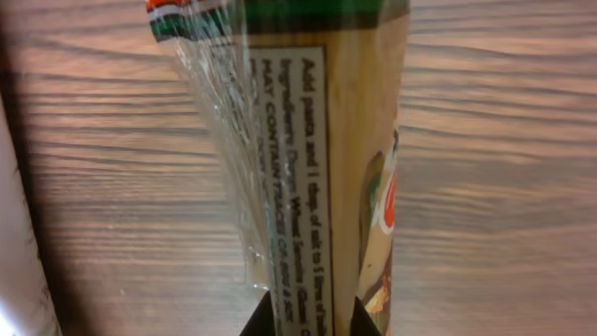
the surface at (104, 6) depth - 15.3 cm.
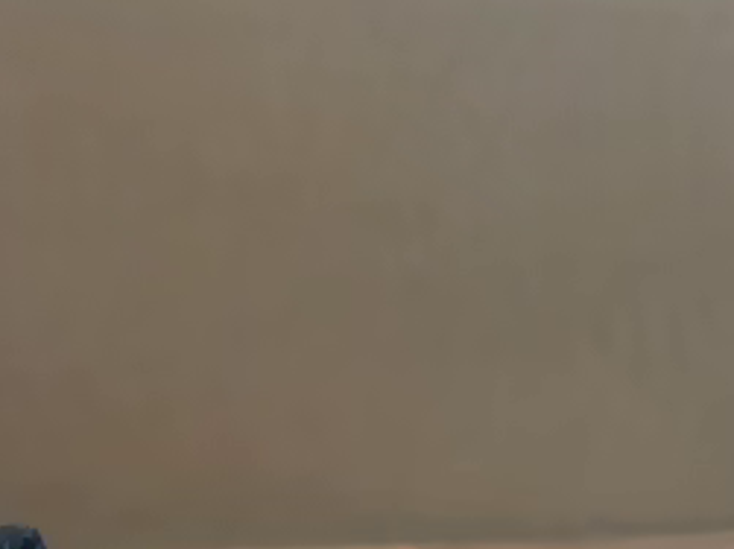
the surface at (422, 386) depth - 66.1 cm.
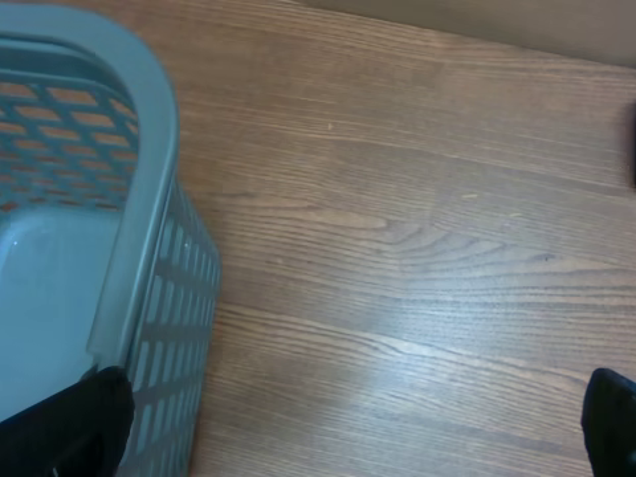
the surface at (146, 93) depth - 19.4 cm.
